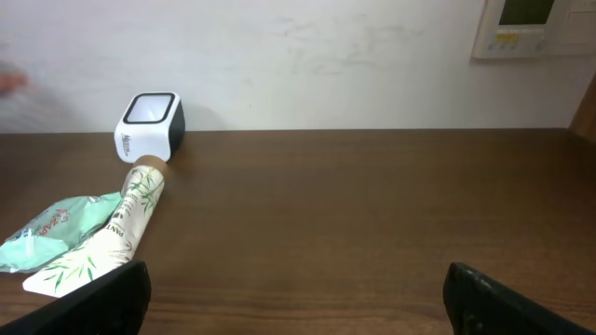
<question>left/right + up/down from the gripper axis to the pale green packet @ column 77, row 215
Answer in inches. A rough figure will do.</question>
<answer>10 inches to the left and 5 inches down</answer>
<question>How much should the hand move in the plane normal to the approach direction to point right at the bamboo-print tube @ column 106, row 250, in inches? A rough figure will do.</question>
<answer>7 inches to the left and 5 inches down</answer>
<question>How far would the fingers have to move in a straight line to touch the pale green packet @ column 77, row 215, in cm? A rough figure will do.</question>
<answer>roughly 34 centimetres</answer>
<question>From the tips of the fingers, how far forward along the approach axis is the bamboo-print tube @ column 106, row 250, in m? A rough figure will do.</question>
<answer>roughly 0.16 metres</answer>
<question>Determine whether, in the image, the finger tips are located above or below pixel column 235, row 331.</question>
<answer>above</answer>
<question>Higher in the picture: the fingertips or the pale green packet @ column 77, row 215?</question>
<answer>the pale green packet @ column 77, row 215</answer>
